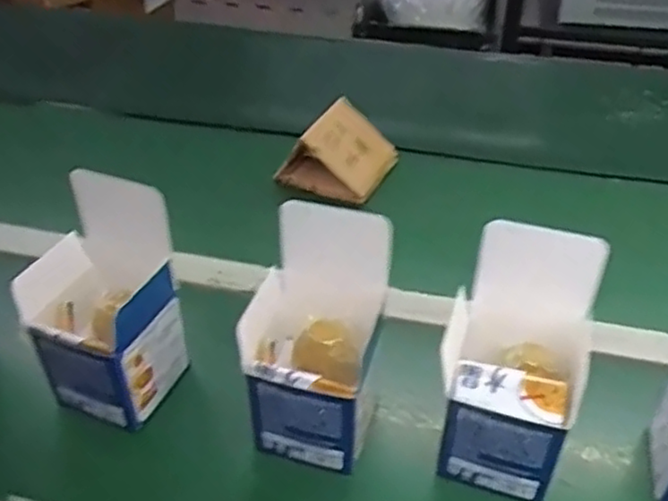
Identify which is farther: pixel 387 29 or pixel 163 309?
pixel 387 29

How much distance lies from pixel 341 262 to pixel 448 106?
618 mm

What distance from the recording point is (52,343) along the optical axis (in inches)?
19.92

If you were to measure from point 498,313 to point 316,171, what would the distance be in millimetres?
360

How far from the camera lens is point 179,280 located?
63.5 centimetres

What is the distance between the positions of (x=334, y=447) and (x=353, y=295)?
0.368 ft

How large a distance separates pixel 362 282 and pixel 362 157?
34.2cm

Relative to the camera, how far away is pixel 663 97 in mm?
969

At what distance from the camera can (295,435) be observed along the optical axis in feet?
1.685

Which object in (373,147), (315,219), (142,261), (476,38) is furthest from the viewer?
(476,38)

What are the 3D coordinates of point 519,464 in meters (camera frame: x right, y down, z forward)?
(0.129, 0.149, 0.482)

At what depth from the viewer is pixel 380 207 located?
0.800 m

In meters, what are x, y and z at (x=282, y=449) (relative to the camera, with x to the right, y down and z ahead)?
(-0.039, 0.152, 0.530)

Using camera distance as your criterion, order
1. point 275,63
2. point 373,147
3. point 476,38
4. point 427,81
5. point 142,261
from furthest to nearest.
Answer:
point 476,38 → point 275,63 → point 427,81 → point 373,147 → point 142,261

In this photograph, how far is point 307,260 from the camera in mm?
498

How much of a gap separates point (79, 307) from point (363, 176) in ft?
1.215

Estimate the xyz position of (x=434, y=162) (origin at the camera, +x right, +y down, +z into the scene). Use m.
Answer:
(0.127, -0.111, 0.869)

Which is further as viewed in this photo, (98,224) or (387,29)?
(387,29)

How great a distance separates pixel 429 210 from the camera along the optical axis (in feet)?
2.760

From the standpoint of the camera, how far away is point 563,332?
1.648 ft

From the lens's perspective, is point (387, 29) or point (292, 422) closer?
point (292, 422)

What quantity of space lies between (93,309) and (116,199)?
110mm

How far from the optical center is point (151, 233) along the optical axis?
1.713 feet
